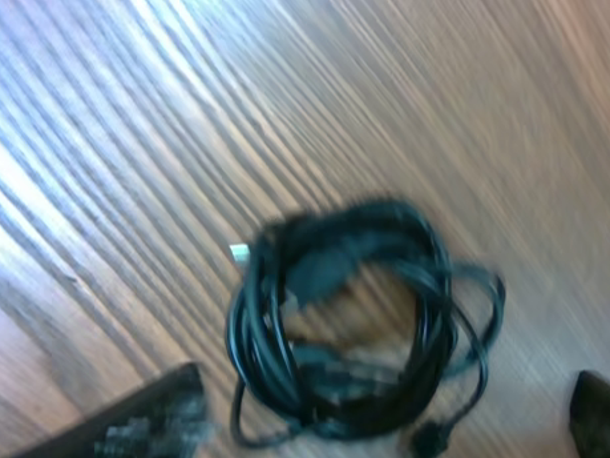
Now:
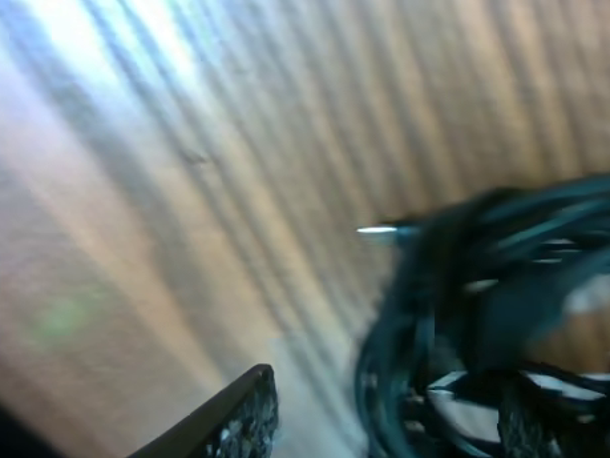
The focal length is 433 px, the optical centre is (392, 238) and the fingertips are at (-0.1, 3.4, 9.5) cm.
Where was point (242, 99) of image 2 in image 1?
[98, 234]
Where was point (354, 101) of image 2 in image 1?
[171, 220]
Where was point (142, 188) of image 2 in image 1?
[28, 311]
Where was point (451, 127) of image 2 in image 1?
[234, 219]
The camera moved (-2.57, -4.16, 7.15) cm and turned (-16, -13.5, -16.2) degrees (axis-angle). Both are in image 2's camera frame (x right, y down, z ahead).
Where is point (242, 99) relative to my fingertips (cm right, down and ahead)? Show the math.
Match in image 1: (98, 234)
Lens distortion: small
Without the rotation = (98, 234) rotated by (16, 13.5, 16.2) degrees = (243, 53)
Parallax in y = 53 - 99 = -46 px
Pixels from centre = 53 - 238 = -185 px
Depth = (focal length · move down - pixels from centre · move ahead) / parallax = (433 · (-4.16) - (-185) · 7.15) / (-46) = (-1801.28 - (-1322.75)) / (-46) = -478.53 / (-46) = 10.4 cm
Right of the camera = (x - centre x) · depth / focal length = (242 - 392) · 10.4 / 433 = -3.6 cm
Down from the camera = (y - centre y) · depth / focal length = (99 - 238) · 10.4 / 433 = -3.3 cm
Offset = (right, down, depth) - fingertips = (-3.6, -3.3, 10.4) - (-0.1, 3.4, 9.5) = (-3.5, -6.7, 0.9) cm
If I closed now, would that point be between the fingertips? no
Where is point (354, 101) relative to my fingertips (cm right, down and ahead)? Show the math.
Match in image 1: (171, 220)
Lens distortion: small
Without the rotation = (171, 220) rotated by (16, 13.5, 16.2) degrees = (307, 55)
Parallax in x = 307 - 354 = -47 px
Pixels from centre = 307 - 392 = -85 px
Depth = (focal length · move right - pixels from centre · move ahead) / parallax = (433 · (-2.57) - (-85) · 7.15) / (-47) = (-1112.81 - (-607.75)) / (-47) = -505.06 / (-47) = 10.7 cm
Right of the camera = (x - centre x) · depth / focal length = (354 - 392) · 10.7 / 433 = -0.9 cm
Down from the camera = (y - centre y) · depth / focal length = (101 - 238) · 10.7 / 433 = -3.4 cm
Offset = (right, down, depth) - fingertips = (-0.9, -3.4, 10.7) - (-0.1, 3.4, 9.5) = (-0.8, -6.8, 1.2) cm
If I closed now, would that point be between the fingertips? no
